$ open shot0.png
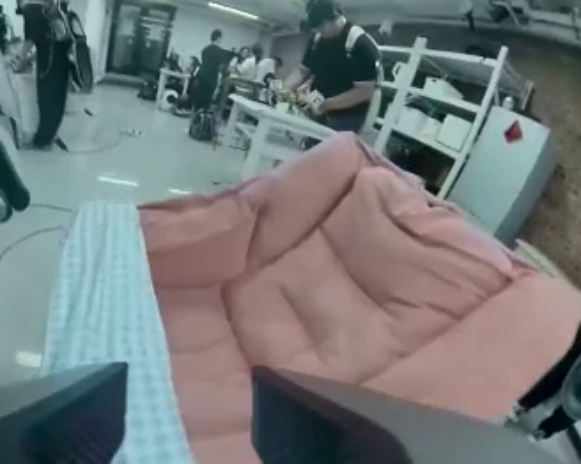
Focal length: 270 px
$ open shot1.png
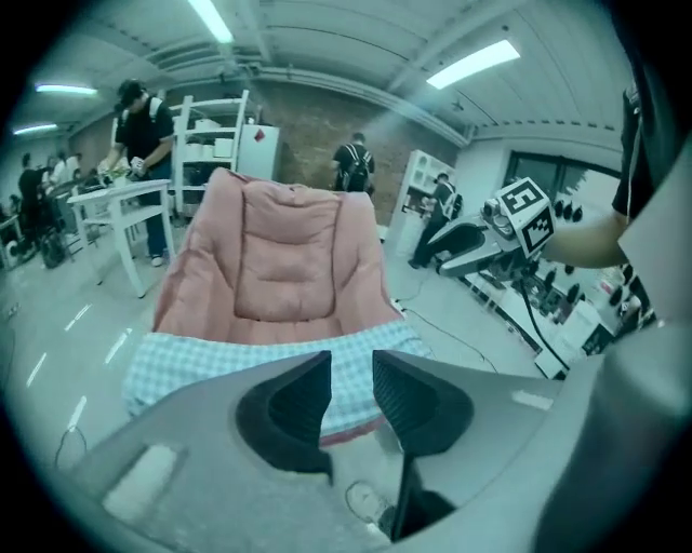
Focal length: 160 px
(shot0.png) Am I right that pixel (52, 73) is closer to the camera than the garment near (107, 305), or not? nope
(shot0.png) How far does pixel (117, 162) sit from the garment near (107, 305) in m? 2.19 metres
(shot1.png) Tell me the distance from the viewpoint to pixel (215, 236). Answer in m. 0.40 metres
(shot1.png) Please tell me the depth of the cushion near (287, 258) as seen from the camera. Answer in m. 0.58 metres
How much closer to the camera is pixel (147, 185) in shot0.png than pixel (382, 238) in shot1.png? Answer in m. 1.59 metres
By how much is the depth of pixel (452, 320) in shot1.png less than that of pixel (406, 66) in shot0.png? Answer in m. 1.23 metres
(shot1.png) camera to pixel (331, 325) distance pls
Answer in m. 0.54 metres
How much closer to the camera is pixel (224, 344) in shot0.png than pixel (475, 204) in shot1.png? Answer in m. 1.82 metres
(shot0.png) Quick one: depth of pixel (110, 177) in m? 1.70 metres
